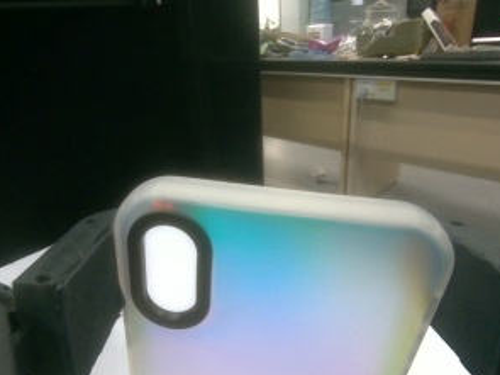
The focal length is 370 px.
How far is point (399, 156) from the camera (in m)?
1.608
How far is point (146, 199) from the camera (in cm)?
7.4
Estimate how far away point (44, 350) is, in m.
0.069
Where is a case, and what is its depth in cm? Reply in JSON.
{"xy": [299, 306], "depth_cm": 8.0}
